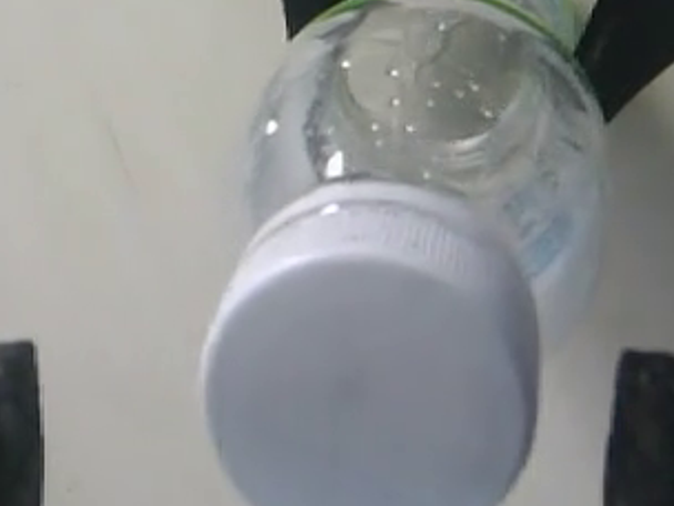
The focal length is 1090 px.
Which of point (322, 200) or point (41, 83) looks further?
point (41, 83)

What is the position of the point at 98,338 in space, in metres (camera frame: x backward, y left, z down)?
(-0.463, 0.100, 0.035)

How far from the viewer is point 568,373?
347mm

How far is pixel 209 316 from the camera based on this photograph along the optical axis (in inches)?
16.80

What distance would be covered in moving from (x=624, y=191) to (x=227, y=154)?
0.152 metres

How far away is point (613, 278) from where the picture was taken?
333 mm

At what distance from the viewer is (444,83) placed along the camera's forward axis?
169mm

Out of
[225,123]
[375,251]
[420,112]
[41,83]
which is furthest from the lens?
[41,83]

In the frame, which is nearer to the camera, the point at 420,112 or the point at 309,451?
the point at 309,451

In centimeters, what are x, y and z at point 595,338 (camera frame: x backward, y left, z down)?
(-34.0, -7.9, 2.6)

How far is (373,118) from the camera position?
16.3 centimetres

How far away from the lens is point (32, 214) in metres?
0.473

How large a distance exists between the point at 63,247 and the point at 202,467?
0.360 feet

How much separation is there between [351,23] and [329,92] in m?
0.016

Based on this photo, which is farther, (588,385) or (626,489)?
(588,385)

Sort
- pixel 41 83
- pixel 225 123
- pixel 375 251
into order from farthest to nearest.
pixel 41 83, pixel 225 123, pixel 375 251

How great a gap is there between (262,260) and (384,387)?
0.062 feet

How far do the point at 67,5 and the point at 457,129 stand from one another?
31.5cm

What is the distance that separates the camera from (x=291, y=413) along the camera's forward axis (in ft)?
0.389

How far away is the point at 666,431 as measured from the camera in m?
0.105

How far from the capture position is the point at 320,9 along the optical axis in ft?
0.740

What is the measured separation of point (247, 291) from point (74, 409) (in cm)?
38.2

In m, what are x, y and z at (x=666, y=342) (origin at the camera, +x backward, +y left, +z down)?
(-0.328, -0.097, 0.026)
